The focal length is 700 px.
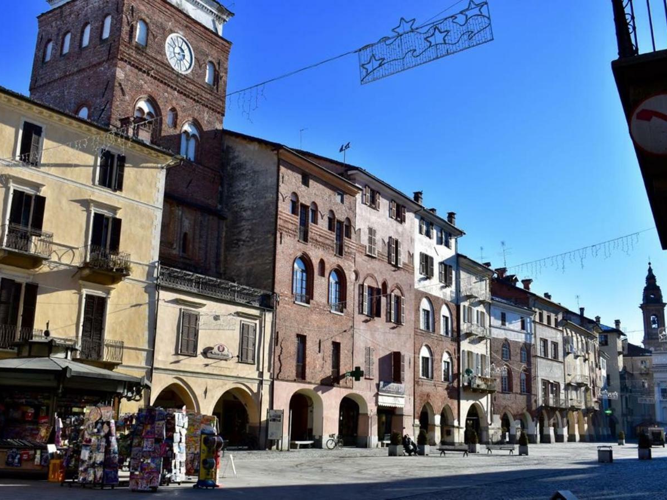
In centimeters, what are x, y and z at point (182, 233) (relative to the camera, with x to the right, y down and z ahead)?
(-765, -86, 3530)

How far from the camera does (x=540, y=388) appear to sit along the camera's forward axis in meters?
64.1

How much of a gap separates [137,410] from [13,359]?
9.36 metres

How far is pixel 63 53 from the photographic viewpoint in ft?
122

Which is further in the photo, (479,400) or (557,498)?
(479,400)

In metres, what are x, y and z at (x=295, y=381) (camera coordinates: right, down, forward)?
(-1.96, 6.78, 35.78)

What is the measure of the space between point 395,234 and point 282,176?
472 inches

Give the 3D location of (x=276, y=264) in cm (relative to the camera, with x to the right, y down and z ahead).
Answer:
(-292, 76, 3571)

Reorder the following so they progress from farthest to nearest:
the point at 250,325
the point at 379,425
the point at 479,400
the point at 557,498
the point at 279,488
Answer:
the point at 479,400, the point at 379,425, the point at 250,325, the point at 279,488, the point at 557,498

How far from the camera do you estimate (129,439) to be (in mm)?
17195

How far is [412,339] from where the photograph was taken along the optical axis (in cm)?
4610

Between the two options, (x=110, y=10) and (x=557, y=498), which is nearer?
(x=557, y=498)

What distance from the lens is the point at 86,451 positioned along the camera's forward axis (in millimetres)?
16194

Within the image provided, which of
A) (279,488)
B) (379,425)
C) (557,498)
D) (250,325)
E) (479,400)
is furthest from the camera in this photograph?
(479,400)

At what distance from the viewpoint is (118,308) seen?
27.4 m

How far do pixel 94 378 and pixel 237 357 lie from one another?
1405 centimetres

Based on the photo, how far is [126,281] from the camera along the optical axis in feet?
91.4

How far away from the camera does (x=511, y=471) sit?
1034 inches

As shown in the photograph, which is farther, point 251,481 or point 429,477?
point 429,477

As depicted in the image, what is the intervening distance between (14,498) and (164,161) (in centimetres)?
1936

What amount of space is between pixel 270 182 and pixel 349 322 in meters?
9.61

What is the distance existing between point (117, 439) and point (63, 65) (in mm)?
25867

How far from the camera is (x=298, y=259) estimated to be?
37.7m
